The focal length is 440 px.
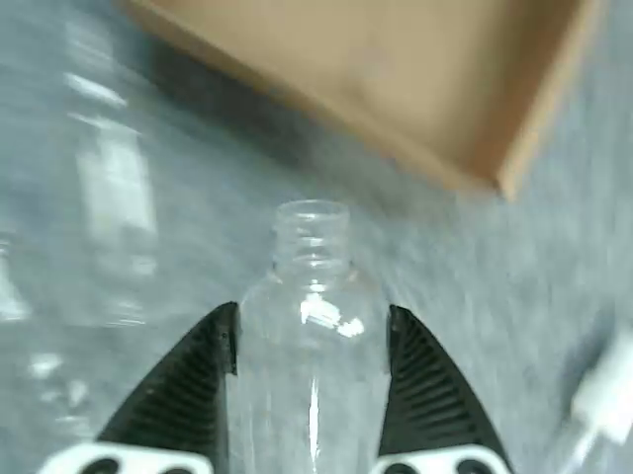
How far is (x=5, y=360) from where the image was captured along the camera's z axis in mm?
192

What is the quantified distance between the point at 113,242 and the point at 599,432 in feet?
0.77

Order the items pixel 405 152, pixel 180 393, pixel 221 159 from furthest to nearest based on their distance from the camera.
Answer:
pixel 221 159, pixel 405 152, pixel 180 393

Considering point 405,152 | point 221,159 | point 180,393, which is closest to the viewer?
point 180,393

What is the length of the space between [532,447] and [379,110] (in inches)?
6.64

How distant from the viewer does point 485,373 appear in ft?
0.67

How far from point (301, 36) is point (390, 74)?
0.129ft

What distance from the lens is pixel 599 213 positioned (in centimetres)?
19.8

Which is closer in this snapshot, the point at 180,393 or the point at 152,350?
the point at 180,393

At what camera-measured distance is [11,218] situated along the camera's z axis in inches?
7.37

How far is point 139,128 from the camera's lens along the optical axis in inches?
7.34

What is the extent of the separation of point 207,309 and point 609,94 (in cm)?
19.8

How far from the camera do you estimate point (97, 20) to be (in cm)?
18.0

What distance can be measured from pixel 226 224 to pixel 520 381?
0.15 m

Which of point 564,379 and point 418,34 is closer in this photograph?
point 418,34

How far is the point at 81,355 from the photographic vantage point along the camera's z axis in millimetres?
193

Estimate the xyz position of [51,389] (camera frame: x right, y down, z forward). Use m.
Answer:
(-0.120, 0.066, 0.193)

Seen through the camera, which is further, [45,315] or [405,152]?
[45,315]

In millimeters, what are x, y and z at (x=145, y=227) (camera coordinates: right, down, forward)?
(-78, -4, 191)

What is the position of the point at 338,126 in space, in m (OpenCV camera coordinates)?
(0.004, -0.045, 0.181)

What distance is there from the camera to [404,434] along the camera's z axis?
0.09m

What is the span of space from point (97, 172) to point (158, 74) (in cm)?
4.8

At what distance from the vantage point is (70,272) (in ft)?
0.62
